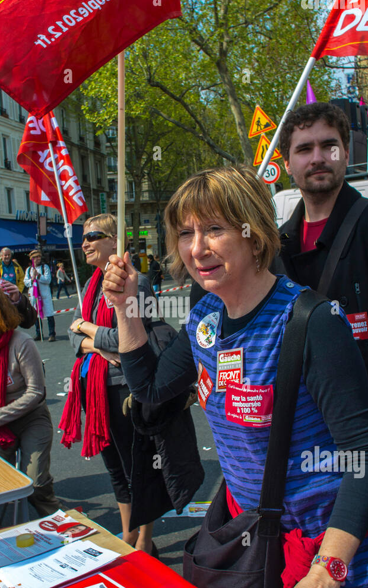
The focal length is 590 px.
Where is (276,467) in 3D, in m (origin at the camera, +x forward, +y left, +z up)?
(1.46, -0.23, -0.43)

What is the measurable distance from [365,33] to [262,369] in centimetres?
282

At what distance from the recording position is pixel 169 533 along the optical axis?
4.02 metres

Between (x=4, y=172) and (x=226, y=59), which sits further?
(x=4, y=172)

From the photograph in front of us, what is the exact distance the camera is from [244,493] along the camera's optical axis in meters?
1.57

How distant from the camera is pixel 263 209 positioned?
165cm

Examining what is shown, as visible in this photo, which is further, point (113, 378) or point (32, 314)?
point (32, 314)

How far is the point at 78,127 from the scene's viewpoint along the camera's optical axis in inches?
1852

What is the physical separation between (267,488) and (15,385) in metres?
2.78

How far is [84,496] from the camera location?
4652mm

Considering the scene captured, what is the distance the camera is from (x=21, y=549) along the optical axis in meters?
2.04

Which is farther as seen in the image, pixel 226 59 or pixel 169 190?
pixel 169 190

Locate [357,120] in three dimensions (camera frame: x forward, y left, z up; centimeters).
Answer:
(1300, -367, 366)

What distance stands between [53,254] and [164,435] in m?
36.2

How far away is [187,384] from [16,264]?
7.34 metres

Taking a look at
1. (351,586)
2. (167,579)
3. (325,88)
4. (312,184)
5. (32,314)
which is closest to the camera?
(351,586)

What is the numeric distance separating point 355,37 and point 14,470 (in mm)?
3103

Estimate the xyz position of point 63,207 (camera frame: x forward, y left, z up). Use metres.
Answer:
(4.27, 0.87, 0.62)

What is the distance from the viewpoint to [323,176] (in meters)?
2.41

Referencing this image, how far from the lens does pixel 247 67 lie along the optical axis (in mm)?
21185

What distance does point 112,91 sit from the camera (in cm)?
2159

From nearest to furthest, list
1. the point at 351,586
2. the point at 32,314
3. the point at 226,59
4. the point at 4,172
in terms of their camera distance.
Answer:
1. the point at 351,586
2. the point at 32,314
3. the point at 226,59
4. the point at 4,172

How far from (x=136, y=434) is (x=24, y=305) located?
2.33 meters
